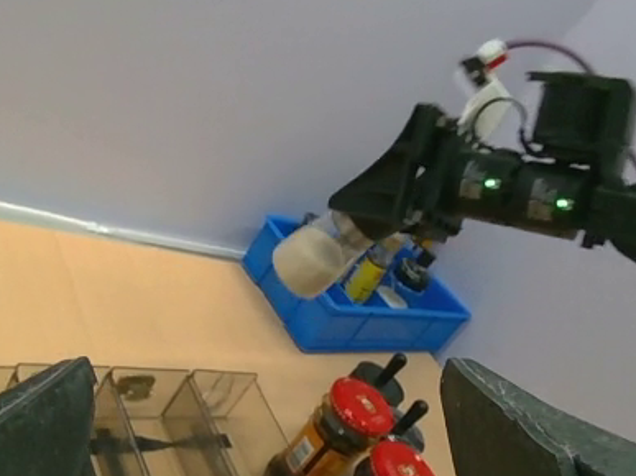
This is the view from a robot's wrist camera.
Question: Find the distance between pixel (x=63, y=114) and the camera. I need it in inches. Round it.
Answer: 28 in

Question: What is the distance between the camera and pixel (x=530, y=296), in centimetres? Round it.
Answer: 99 cm

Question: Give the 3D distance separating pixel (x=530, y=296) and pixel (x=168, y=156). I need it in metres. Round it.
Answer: 0.57 m

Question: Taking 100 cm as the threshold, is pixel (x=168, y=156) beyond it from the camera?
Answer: no

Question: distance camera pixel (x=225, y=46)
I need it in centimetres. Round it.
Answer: 77 cm

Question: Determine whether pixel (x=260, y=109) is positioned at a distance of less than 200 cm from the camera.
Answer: yes

